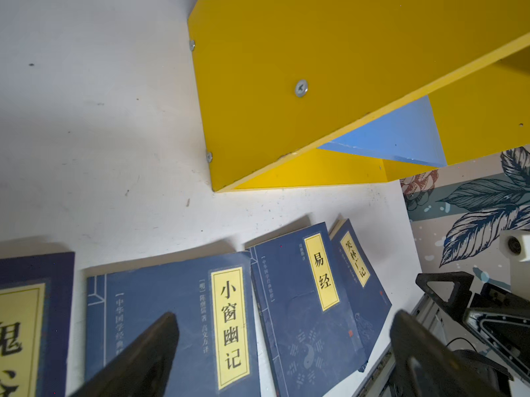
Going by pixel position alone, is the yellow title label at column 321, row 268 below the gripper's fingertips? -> Nope.
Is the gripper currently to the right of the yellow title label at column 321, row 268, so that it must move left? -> Nope.
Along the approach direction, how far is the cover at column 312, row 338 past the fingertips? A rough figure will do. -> 4 inches.
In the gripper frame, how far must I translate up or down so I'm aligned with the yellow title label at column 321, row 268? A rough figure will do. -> Down 5 inches.
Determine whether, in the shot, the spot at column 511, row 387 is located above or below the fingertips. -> Below.
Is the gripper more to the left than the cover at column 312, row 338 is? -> Yep.
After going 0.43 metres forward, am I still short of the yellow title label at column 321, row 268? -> Nope.
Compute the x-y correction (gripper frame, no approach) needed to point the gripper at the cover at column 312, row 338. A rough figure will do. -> Right 2 inches, then down 7 inches.
